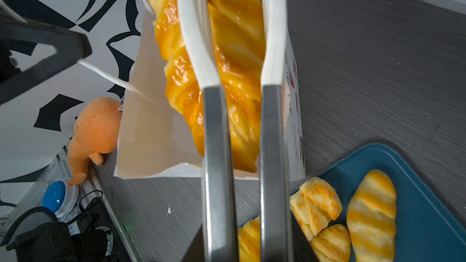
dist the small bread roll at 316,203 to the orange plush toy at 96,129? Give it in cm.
approximately 46.0 cm
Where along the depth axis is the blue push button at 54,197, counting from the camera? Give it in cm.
approximately 47.2 cm
